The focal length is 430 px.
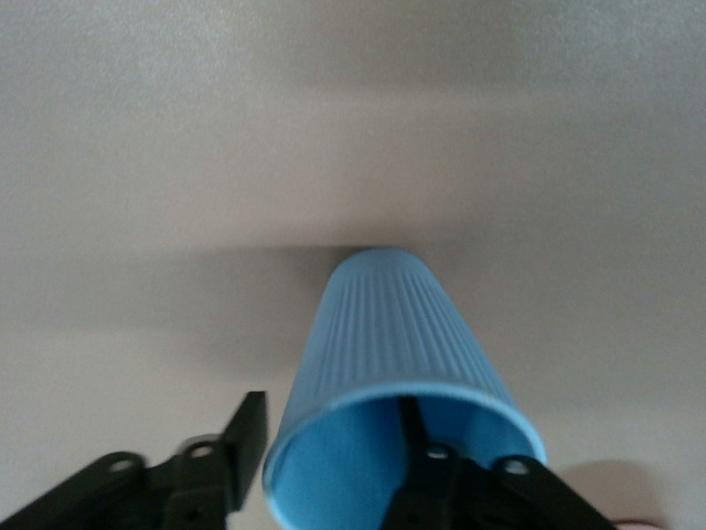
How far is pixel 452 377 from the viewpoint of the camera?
0.109 metres

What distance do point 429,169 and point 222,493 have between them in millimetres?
144

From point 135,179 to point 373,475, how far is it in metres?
0.159

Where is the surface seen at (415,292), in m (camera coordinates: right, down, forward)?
(0.021, 0.008, 0.155)

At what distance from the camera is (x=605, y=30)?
16.2 centimetres

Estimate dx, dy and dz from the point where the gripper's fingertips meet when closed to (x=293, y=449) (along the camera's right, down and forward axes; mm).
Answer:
(-11, -2, -22)

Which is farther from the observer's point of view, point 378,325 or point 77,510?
point 378,325

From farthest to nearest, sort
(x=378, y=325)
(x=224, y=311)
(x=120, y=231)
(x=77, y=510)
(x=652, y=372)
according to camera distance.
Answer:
1. (x=652, y=372)
2. (x=224, y=311)
3. (x=120, y=231)
4. (x=378, y=325)
5. (x=77, y=510)

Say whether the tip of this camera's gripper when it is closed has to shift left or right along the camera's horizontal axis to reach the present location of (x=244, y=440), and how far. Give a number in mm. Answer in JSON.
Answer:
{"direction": "left", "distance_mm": 25}

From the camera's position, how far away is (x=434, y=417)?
176 mm

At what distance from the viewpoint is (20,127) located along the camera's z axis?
17.5cm

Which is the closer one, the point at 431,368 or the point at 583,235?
the point at 431,368

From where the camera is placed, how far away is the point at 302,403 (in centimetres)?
11.4

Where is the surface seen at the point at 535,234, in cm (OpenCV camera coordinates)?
(8.5, -1.7, 20.2)

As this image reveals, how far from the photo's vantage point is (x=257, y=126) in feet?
0.579

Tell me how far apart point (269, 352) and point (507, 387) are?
0.138m

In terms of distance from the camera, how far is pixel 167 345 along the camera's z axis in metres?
0.228

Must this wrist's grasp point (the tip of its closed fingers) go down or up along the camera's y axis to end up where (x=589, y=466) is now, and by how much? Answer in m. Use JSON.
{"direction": "down", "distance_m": 0.068}

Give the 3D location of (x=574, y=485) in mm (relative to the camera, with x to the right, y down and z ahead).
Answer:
(149, 148, 291)

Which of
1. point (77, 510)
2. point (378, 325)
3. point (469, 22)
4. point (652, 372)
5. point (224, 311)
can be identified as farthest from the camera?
point (652, 372)

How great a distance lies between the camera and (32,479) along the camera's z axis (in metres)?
0.277

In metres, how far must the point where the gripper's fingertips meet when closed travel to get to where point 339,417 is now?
0.014

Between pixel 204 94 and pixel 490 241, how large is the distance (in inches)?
5.54

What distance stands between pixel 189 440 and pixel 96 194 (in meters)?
0.148

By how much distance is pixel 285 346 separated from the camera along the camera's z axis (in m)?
0.230

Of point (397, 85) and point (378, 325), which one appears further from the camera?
point (397, 85)

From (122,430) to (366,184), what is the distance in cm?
21.1
